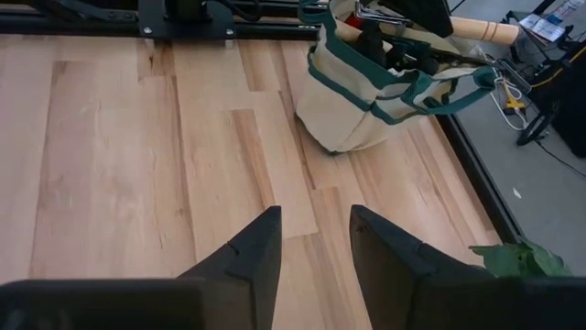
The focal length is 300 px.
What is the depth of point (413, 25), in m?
0.303
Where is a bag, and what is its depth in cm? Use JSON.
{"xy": [359, 99], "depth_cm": 29.7}
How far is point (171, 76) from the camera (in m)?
0.389
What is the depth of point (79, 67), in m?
0.362
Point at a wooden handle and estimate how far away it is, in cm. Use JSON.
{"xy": [471, 28], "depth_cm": 28.1}
